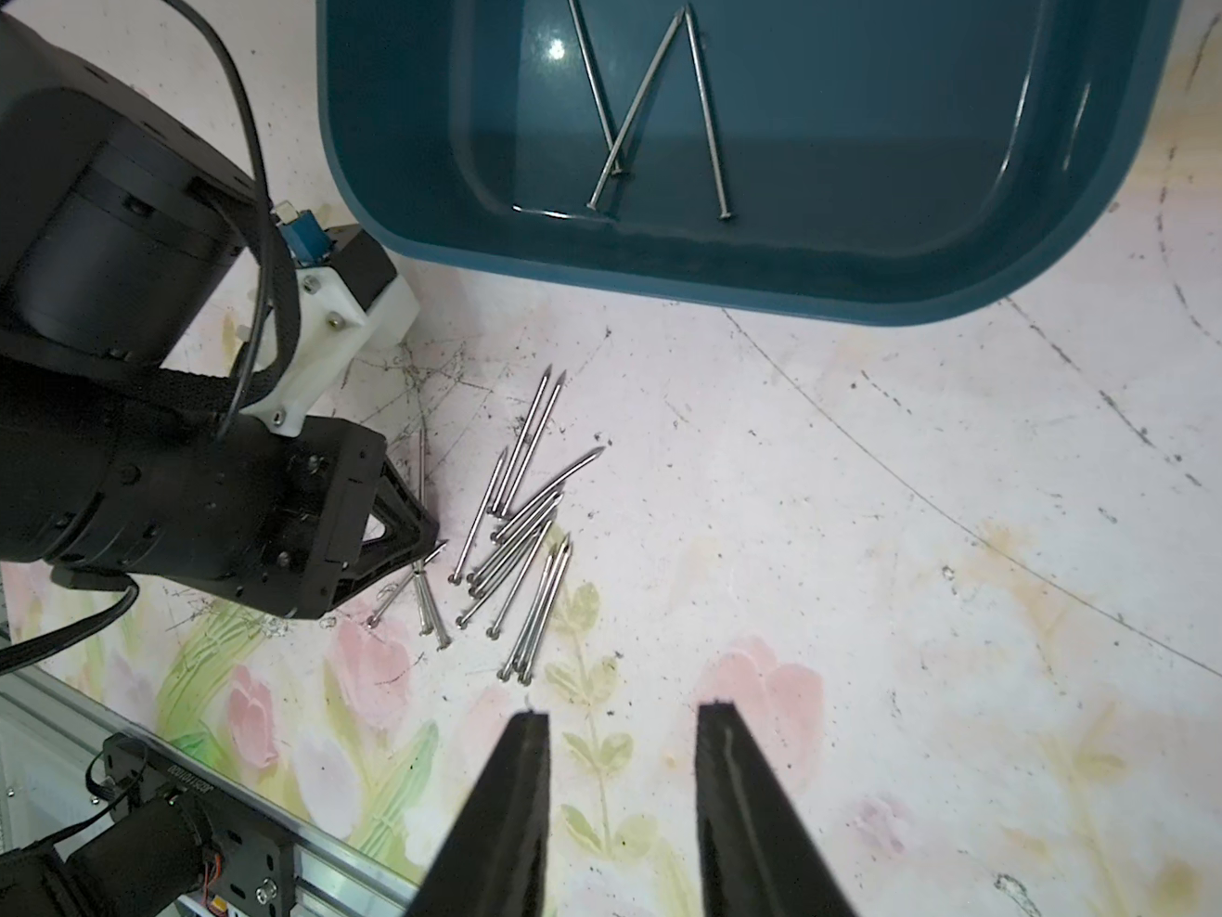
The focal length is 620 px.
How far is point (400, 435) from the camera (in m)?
0.32
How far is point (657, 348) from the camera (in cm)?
25.7
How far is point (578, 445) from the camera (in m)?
0.28
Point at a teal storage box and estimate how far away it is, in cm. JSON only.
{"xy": [391, 36], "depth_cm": 23.7}
